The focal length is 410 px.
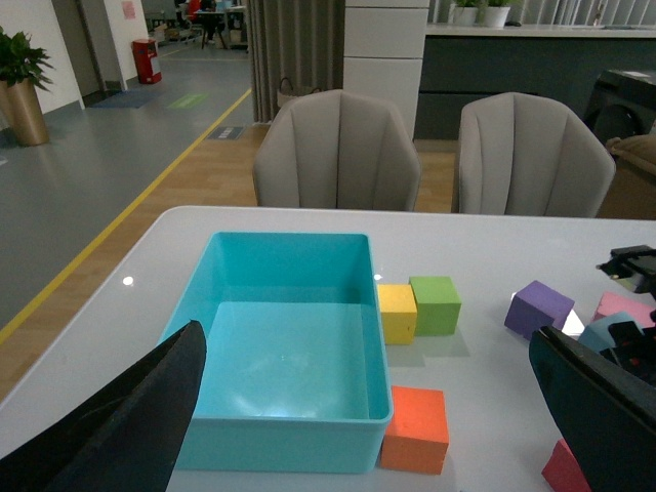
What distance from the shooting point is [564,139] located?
3.364ft

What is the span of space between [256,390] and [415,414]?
0.198 m

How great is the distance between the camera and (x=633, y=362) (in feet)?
1.261

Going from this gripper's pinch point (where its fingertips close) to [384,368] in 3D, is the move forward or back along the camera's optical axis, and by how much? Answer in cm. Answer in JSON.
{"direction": "forward", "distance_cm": 29.1}

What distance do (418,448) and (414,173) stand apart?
73.4 cm

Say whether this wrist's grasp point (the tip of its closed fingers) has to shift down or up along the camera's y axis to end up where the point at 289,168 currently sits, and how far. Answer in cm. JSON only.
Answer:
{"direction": "up", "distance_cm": 23.2}

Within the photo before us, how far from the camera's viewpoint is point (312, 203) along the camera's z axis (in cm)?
108.9

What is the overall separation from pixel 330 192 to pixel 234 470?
766 millimetres

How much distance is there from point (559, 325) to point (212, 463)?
459 mm

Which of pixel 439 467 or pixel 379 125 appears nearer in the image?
pixel 439 467

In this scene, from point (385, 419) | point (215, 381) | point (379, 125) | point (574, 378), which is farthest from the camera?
point (379, 125)

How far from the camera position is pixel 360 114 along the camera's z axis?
0.993m

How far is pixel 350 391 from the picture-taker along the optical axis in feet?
1.623

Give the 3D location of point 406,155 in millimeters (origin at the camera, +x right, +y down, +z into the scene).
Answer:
(192, -234, 994)

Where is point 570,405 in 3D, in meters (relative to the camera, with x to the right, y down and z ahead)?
(0.052, 0.033, 0.086)

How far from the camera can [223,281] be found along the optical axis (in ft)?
2.120

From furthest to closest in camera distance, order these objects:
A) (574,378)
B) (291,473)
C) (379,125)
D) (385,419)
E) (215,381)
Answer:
(379,125)
(215,381)
(291,473)
(385,419)
(574,378)

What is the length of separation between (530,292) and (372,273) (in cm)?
23.1

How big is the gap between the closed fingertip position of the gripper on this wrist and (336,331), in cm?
49.0

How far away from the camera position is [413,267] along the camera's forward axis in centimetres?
72.9

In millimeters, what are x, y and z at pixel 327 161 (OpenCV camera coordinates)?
(0, -228, 1038)

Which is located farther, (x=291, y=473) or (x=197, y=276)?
(x=197, y=276)

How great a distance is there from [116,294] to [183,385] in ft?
2.148

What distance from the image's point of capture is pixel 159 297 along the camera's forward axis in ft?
2.146

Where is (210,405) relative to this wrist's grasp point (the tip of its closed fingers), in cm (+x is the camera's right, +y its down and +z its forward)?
(-14.6, 15.9, 37.6)

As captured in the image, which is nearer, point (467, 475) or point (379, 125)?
point (467, 475)

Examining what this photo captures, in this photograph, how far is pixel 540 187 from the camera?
105.6cm
